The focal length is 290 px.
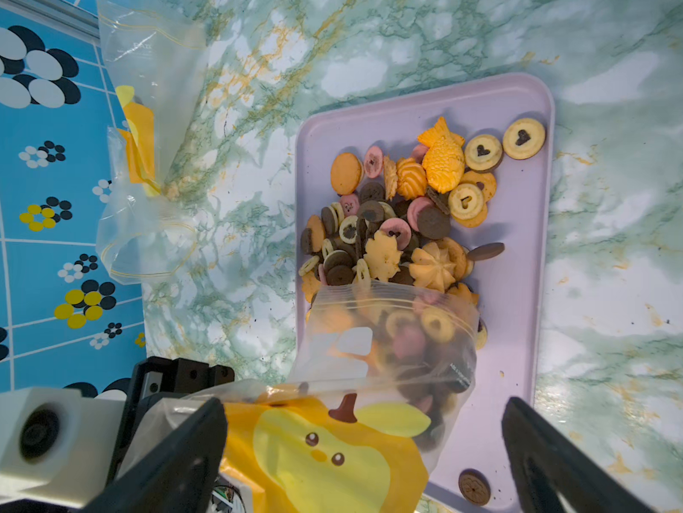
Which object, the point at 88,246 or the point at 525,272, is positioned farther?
the point at 88,246

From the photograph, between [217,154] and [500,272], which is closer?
[500,272]

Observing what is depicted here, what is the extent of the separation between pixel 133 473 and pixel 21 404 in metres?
0.11

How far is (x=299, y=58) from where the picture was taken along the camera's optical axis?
0.35 meters

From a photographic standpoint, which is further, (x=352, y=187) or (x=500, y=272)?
(x=352, y=187)

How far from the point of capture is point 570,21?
0.21 metres

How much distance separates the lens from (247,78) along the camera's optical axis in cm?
40.5

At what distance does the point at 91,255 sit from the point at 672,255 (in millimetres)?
886

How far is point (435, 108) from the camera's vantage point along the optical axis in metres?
0.27

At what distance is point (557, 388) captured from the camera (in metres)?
0.23

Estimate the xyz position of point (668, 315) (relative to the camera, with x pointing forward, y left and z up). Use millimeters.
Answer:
(194, -236, -40)

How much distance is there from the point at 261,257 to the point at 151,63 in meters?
0.30

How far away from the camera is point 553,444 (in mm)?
68

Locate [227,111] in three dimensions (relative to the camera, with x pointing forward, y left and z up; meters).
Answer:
(0.434, 0.169, 0.203)

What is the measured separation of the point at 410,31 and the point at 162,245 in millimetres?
530

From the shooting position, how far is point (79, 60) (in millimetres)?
611

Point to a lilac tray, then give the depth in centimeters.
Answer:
[520, 284], 24.1 centimeters

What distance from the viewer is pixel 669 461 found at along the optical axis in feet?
0.66
